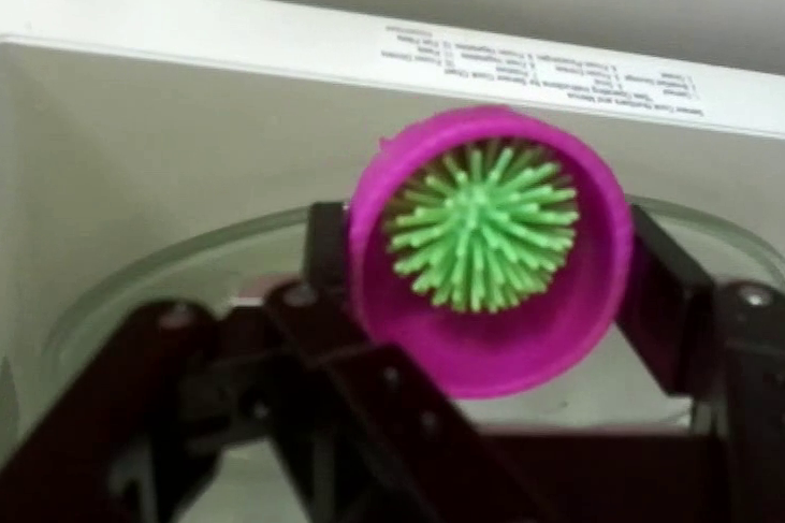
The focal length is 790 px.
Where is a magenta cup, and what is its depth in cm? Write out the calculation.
Position in the image: (494, 357)
Endpoints: (372, 161), (603, 335)
Span in pixels = sqrt((603 - 372)^2 + (335 - 161)^2) = 289 px
Physical span ≈ 5.8 cm
Depth = focal length * physical span / span in pixels = 790 * 5.8 / 289 = 15.9 cm
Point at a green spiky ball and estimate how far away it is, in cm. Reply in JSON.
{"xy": [482, 229], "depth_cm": 15.8}
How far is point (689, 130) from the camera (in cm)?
28.3
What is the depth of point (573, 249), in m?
0.166
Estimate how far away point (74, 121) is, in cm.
25.8
